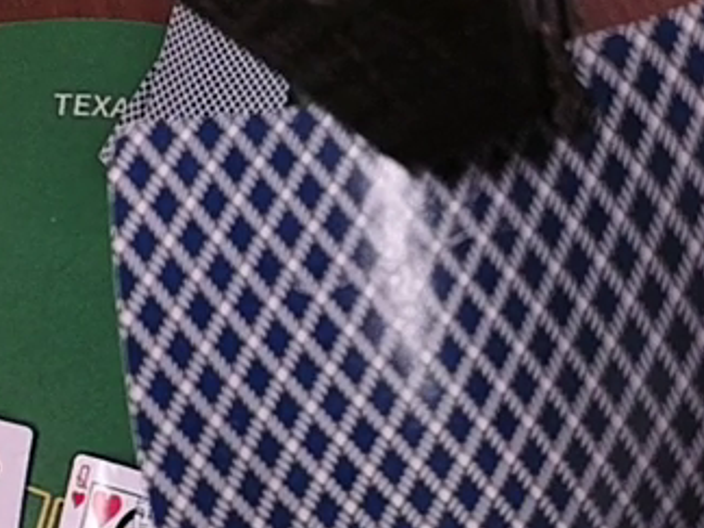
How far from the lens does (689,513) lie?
52mm

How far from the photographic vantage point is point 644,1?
0.435 m

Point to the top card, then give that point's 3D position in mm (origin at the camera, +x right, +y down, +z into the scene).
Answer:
(481,474), at (10, 16, 55)

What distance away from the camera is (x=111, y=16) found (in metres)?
0.325

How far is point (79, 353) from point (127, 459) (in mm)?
44

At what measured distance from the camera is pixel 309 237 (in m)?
0.057

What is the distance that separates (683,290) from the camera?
0.166 ft

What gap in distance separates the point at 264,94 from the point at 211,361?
276 millimetres

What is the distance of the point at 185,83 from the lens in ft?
1.030

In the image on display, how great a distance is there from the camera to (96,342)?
27.2cm

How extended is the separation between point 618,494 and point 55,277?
26.2 cm

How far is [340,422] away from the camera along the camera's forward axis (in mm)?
56

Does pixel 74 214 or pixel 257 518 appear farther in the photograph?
pixel 74 214

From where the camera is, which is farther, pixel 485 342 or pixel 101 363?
pixel 101 363

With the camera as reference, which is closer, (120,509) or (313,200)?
(313,200)

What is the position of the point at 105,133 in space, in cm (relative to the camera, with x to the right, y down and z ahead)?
(-10.6, -5.5, 30.2)

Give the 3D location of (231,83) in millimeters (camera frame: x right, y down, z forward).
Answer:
(-55, -80, 321)

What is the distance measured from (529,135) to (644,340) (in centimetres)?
1.8
